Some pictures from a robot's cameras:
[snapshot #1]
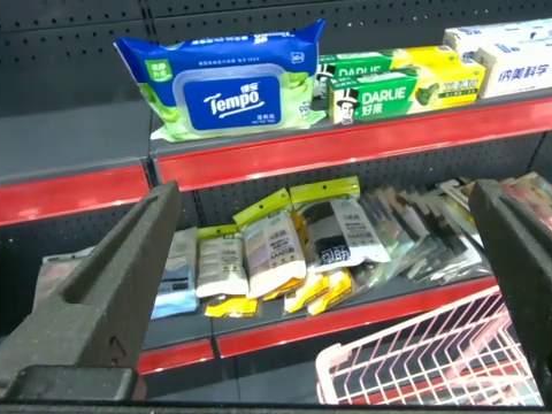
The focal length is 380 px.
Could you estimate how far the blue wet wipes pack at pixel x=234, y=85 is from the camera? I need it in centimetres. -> 38.5 centimetres
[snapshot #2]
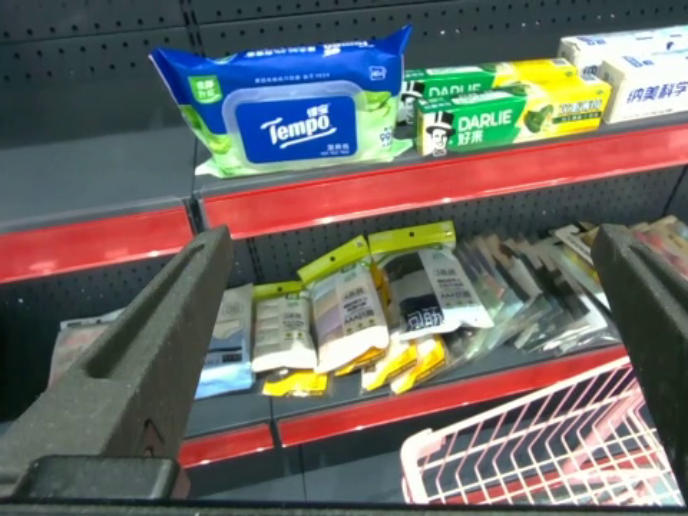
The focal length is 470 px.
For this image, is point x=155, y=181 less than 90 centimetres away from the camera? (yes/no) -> yes
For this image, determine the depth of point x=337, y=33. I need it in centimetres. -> 62.7 centimetres
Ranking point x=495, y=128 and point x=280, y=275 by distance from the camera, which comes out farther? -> point x=280, y=275
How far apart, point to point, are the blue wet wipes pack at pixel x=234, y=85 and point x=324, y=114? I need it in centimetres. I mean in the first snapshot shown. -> 11.7 centimetres
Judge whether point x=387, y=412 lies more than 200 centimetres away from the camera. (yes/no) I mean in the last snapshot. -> no
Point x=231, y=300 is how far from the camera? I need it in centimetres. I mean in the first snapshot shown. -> 79.3 centimetres
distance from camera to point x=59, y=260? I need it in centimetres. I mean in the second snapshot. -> 42.1 centimetres
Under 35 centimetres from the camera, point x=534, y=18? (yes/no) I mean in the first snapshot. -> no
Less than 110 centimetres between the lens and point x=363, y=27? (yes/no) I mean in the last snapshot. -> yes
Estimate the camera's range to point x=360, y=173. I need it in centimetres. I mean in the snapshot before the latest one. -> 90.0 centimetres
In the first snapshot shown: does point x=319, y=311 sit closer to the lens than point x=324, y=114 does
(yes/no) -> no
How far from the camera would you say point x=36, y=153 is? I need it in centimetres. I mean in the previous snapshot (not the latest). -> 43.9 centimetres
